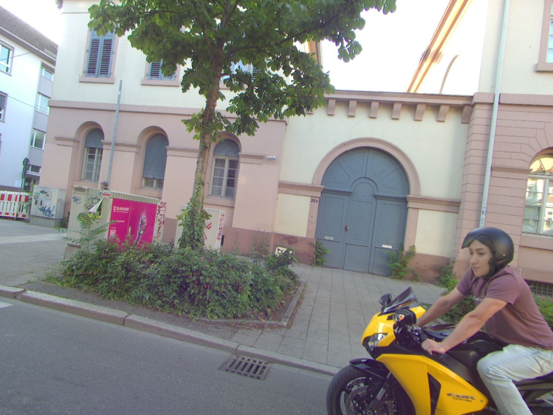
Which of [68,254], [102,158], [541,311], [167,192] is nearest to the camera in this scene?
[541,311]

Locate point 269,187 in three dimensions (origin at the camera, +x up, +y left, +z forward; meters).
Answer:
(0.63, 0.24, 11.12)

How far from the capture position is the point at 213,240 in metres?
8.48

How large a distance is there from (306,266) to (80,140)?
9.64 m

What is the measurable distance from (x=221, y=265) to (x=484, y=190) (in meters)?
8.14

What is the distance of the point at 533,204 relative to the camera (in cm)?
1033

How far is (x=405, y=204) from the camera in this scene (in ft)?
36.1

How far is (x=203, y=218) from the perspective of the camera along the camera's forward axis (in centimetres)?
579

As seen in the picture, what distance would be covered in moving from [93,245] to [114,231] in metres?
0.44

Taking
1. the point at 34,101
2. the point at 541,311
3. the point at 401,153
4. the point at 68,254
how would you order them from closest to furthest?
the point at 541,311, the point at 68,254, the point at 401,153, the point at 34,101

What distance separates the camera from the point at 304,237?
37.0 feet

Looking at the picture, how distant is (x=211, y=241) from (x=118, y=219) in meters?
2.55

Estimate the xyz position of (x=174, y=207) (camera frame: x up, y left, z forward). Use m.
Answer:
(-0.01, 3.57, 11.67)

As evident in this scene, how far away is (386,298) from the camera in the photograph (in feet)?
25.9

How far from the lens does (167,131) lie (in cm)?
1186

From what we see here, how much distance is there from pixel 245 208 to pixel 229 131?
5313 millimetres

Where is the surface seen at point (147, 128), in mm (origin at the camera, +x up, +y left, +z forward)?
(2724, 4610, 12028)

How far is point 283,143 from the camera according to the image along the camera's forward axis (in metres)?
11.4

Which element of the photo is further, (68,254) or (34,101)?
(34,101)

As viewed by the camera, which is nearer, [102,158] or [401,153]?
[401,153]

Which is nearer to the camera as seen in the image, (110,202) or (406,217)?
(110,202)

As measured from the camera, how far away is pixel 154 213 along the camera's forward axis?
758 cm

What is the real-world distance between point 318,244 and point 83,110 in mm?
9880
